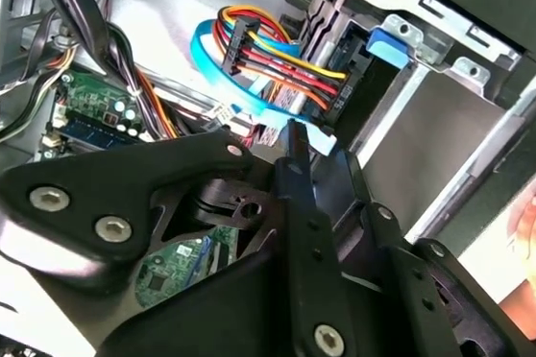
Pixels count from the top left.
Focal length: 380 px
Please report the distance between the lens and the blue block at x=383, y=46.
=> about 14.6 cm
